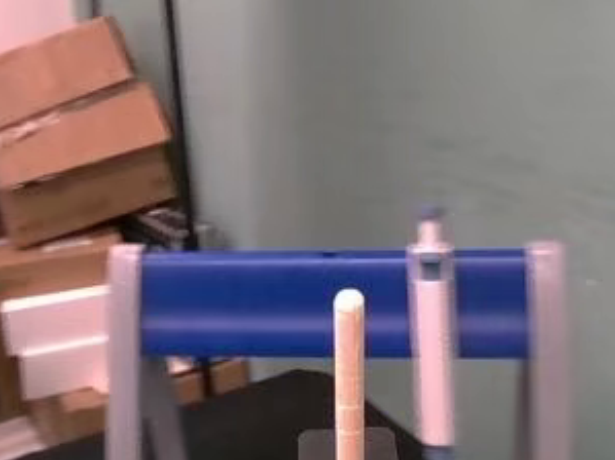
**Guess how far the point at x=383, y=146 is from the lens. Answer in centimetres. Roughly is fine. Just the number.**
123

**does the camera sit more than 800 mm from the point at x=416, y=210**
yes

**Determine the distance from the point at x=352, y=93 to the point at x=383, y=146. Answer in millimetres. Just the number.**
108

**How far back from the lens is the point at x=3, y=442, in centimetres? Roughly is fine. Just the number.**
220

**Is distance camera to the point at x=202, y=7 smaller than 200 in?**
yes

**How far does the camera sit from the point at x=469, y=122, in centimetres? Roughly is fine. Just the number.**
105

